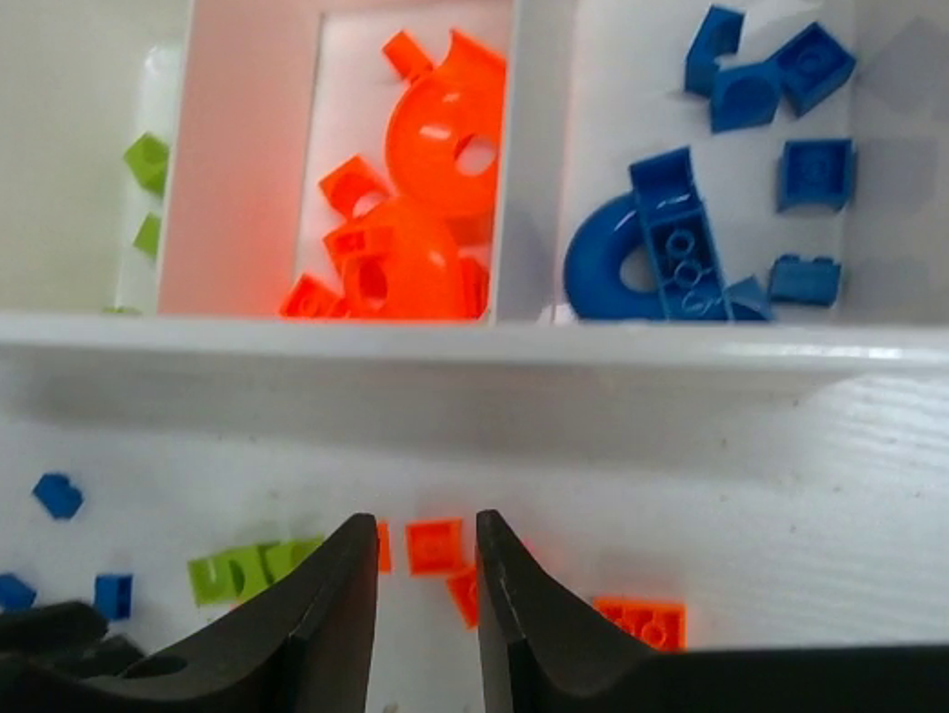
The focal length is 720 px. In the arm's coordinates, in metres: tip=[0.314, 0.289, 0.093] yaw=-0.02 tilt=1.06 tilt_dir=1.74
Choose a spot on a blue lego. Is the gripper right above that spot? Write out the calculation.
Blue lego: pixel (813, 60)
Where the gripper would land: (509, 532)
Offset right in the picture ≈ 0.091 m
Offset up in the picture ≈ 0.120 m
Picture right, in the arm's axes = (cos(yaw), sin(yaw)) = (cos(-0.02), sin(-0.02)) = (1.000, -0.020)
Picture up, in the arm's axes = (-sin(yaw), cos(yaw)) = (0.020, 1.000)
Move = offset right × picture right + offset up × picture up = 0.091 × (1.000, -0.020) + 0.120 × (0.020, 1.000) = (0.093, 0.118) m
Goal = tip + move = (0.314, 0.289) + (0.093, 0.118) = (0.407, 0.407) m
Distance to move = √(0.093² + 0.118²) = 0.150 m
Lined up (within 0.02 m)? 0.150 ≥ 0.02, so no
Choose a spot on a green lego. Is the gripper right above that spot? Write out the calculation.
Green lego: pixel (146, 157)
Where the gripper would land: (509, 532)
Offset right in the picture ≈ -0.119 m
Offset up in the picture ≈ 0.131 m
Picture right, in the arm's axes = (cos(yaw), sin(yaw)) = (cos(-0.02), sin(-0.02)) = (1.000, -0.020)
Picture up, in the arm's axes = (-sin(yaw), cos(yaw)) = (0.020, 1.000)
Move = offset right × picture right + offset up × picture up = -0.119 × (1.000, -0.020) + 0.131 × (0.020, 1.000) = (-0.116, 0.133) m
Goal = tip + move = (0.314, 0.289) + (-0.116, 0.133) = (0.198, 0.422) m
Distance to move = √((-0.116)² + 0.133²) = 0.176 m
Lined up (within 0.02 m)? 0.176 ≥ 0.02, so no
